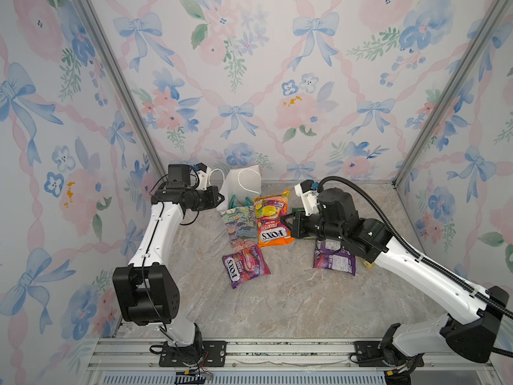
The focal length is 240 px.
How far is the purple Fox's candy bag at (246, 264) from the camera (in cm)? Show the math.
Actual size ≈ 14.7 cm
Edge pixels: (227, 272), (264, 257)
Size in the image = sqrt((264 - 227)^2 + (272 - 257)^2) = 40 px
Depth = focal length * actual size / size in the image = 240 * 14.7 / 40 = 88.2 cm
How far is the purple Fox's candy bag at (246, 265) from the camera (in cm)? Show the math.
Actual size ≈ 12.1 cm
Edge pixels: (240, 250), (251, 280)
Size in the image = sqrt((251 - 240)^2 + (280 - 250)^2) = 32 px
Depth = focal length * actual size / size in the image = 240 * 12.1 / 32 = 90.8 cm
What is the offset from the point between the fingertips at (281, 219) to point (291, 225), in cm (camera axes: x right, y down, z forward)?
2.8, 1.7, -2.5
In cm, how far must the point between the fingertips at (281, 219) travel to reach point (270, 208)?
4.7
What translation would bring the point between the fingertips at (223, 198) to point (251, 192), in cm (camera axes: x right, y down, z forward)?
10.2, -1.8, -1.7
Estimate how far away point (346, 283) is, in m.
0.902
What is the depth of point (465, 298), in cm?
41.4
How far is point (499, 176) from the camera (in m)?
0.727
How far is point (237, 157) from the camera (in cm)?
115.7
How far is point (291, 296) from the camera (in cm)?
87.1
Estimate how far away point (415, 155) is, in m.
1.098
